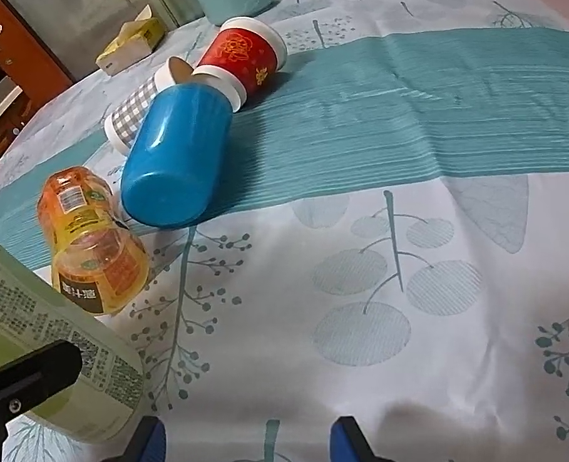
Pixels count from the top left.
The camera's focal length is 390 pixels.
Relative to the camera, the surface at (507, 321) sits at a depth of 0.15m.
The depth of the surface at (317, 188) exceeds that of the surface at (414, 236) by 0.05m.
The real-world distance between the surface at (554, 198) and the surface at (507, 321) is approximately 0.09m.
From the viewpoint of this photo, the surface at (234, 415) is 0.16m away.
